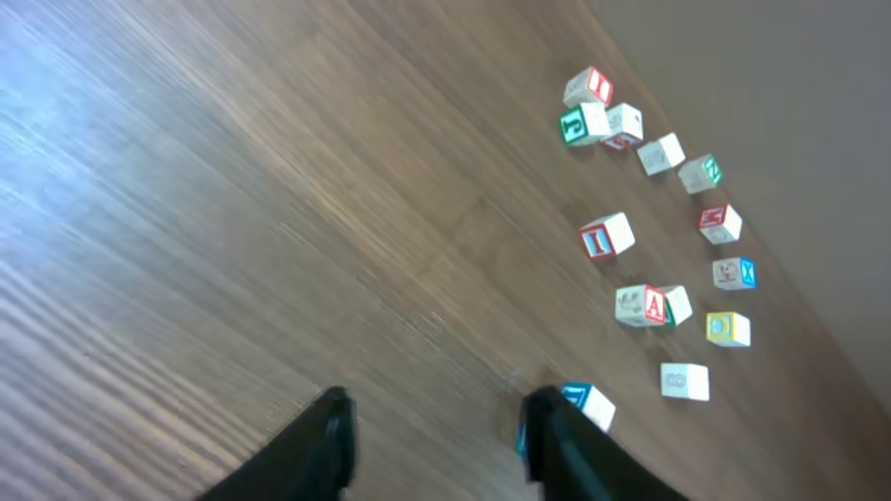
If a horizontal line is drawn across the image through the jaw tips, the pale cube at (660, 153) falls above it.
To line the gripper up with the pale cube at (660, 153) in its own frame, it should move 22 centimeters right and 4 centimeters down.
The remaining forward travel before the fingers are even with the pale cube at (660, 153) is 39 centimeters.
